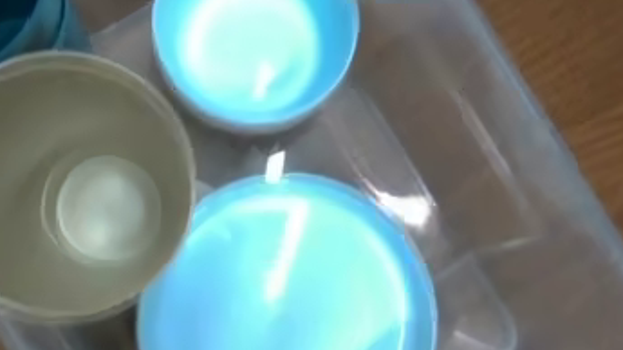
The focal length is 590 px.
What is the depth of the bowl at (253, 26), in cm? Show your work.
True size ≈ 12.4 cm
Edge pixels: (152, 27), (360, 27)
Apparent size = 360 − 152 = 208 px
Distance = focal length × true size ÷ apparent size = 590 × 12.4 ÷ 208 = 35.2 cm
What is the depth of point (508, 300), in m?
0.413
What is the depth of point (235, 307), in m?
0.387
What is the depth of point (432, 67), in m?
0.349
